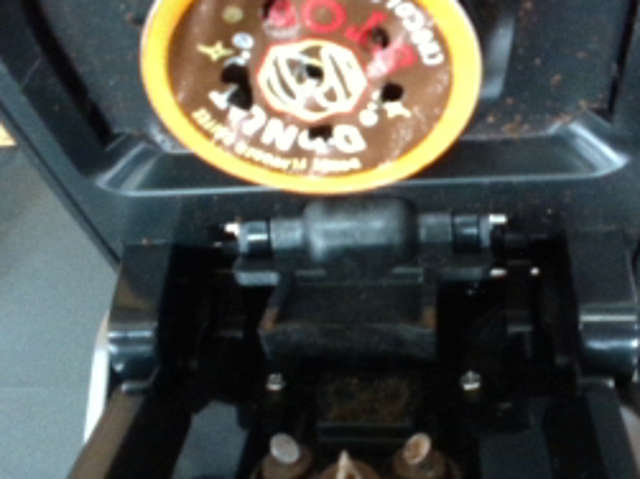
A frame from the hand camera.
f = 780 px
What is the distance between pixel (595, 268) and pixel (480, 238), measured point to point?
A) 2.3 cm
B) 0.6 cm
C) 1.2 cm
A

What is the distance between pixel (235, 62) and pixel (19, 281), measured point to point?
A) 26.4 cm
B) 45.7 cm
B

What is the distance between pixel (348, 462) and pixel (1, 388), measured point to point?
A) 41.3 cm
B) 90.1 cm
A

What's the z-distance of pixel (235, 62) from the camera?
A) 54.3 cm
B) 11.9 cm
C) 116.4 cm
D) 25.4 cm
B

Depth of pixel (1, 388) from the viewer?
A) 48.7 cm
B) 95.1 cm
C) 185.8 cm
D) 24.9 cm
A

